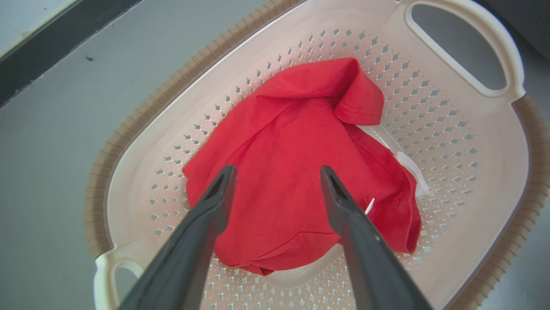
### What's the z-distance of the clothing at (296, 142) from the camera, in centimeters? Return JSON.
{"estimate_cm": 21.0}

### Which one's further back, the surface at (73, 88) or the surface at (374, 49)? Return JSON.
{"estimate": "surface at (73, 88)"}

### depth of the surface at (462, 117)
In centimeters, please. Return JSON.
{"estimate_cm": 16.9}

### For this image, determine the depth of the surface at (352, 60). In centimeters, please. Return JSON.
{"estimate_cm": 19.6}

